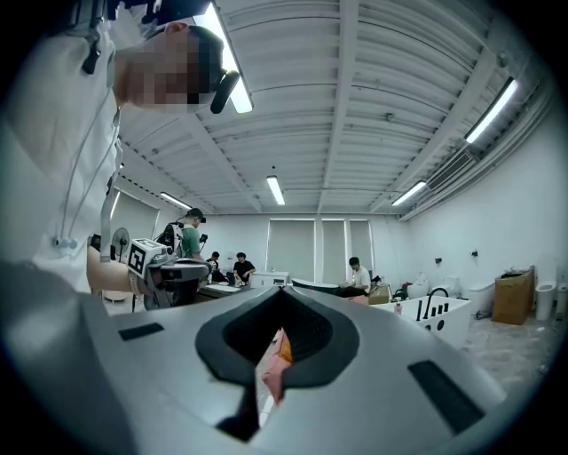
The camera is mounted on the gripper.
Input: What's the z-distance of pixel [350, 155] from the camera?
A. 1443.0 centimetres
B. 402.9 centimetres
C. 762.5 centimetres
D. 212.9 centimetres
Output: D
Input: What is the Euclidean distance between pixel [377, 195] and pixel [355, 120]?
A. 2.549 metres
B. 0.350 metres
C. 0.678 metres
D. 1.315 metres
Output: A
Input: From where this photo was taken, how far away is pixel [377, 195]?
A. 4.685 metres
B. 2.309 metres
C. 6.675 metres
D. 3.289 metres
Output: D
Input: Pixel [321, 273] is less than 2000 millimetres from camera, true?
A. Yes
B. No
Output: B
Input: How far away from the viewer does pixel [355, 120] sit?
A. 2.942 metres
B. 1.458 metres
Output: B
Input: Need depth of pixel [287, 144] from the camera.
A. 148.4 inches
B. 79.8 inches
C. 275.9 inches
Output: B
